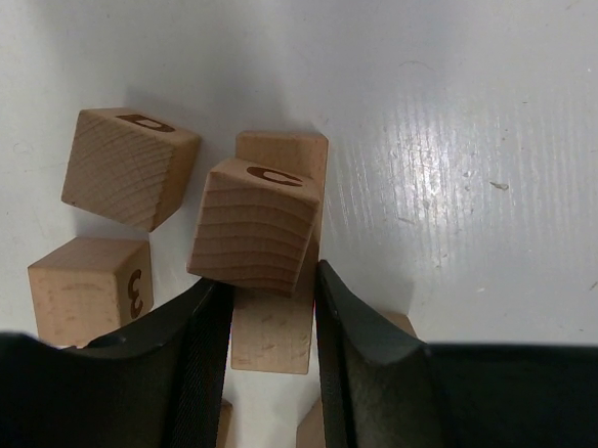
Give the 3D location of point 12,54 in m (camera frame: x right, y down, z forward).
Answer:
(-0.100, -0.059, 0.135)

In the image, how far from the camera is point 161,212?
0.126 meters

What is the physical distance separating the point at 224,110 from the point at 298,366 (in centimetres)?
9.7

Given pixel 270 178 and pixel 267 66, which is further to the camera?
pixel 267 66

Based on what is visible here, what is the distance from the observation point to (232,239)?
0.106m

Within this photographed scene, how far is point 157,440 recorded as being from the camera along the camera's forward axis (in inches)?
2.70

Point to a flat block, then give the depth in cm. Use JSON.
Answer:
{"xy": [269, 339], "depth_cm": 14.5}

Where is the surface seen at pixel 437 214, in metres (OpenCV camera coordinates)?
(0.052, -0.004, 0.151)

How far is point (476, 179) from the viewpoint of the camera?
0.481ft

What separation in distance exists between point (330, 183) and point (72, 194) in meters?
0.086

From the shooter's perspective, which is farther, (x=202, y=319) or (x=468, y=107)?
(x=468, y=107)

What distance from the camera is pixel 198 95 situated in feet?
0.455

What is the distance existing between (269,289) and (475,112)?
0.094m

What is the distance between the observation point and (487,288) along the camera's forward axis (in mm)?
160

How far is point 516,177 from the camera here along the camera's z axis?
0.146m

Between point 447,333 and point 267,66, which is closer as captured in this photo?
point 267,66

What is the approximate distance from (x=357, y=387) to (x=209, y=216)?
6.2cm

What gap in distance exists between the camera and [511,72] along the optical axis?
0.135 meters
